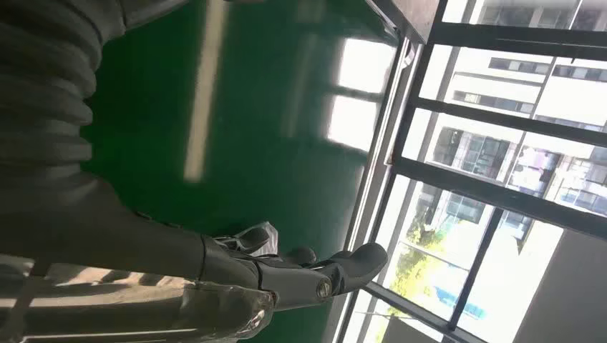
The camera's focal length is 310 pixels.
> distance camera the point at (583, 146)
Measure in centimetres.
223.3 centimetres
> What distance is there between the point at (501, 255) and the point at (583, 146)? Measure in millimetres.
1008 millimetres
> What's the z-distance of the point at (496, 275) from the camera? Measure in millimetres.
2536 millimetres
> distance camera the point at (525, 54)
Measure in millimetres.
2418 millimetres
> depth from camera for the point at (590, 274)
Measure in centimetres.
215.2 centimetres
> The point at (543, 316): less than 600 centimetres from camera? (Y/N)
Y
